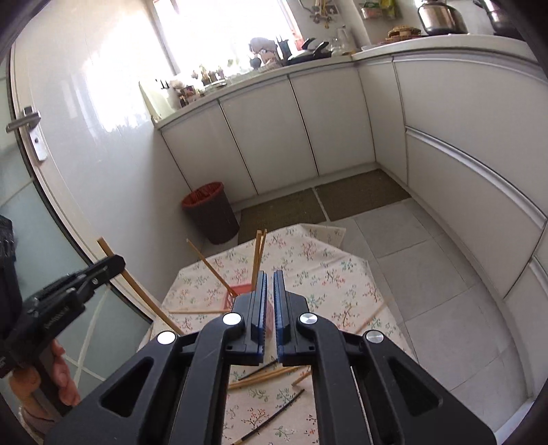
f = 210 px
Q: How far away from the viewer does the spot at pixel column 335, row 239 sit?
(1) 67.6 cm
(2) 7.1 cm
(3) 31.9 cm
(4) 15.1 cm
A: 1
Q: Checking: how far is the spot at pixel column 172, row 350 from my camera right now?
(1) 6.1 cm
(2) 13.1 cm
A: 1
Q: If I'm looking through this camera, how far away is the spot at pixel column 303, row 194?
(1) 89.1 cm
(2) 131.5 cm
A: 2
